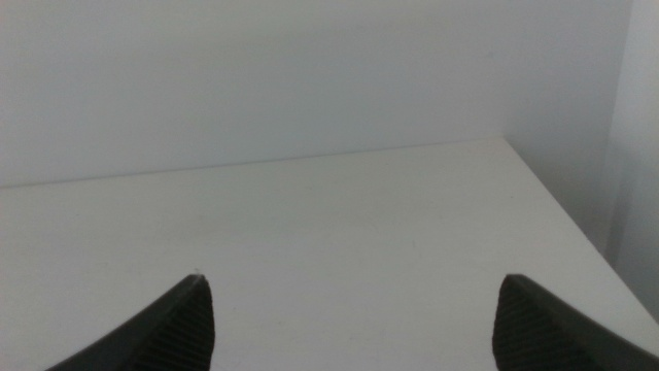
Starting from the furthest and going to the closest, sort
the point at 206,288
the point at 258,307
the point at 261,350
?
the point at 258,307
the point at 261,350
the point at 206,288

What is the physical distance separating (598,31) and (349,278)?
444mm

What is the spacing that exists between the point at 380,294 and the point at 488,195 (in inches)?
7.80

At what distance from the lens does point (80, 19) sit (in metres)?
0.575

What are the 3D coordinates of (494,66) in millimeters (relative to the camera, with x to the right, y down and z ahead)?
(210, -150, 596)

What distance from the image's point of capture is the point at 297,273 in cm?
42.3

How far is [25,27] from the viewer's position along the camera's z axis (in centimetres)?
58.0

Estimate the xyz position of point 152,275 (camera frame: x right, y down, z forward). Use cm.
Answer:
(-16.9, 8.7, 44.8)

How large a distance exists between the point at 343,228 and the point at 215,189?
20.9cm

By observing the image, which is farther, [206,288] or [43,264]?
[43,264]

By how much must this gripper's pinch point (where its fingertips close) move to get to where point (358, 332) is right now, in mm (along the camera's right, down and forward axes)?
(15, 79, 232)

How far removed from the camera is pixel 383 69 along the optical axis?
1.975 ft

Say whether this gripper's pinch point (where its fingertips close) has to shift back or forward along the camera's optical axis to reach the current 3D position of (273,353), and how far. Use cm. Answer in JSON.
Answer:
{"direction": "forward", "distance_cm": 22.2}

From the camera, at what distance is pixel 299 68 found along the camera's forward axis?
1.980 feet

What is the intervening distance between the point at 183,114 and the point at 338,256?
329 mm

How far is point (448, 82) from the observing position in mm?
608

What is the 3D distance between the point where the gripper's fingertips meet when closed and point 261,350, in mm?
249

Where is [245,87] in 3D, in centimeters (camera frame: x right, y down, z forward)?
(-11.2, -12.9, 61.6)

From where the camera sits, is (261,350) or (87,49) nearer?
(261,350)

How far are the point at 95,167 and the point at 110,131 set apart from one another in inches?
2.66

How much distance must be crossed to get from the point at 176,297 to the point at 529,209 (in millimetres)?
444

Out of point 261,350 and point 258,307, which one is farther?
point 258,307

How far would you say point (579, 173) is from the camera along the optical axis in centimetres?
66.4

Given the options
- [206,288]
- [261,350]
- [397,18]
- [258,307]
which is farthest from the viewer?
[397,18]

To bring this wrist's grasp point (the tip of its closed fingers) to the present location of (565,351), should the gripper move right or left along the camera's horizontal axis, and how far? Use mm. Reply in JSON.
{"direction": "right", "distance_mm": 37}

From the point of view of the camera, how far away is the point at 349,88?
2.016ft

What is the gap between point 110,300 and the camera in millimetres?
420
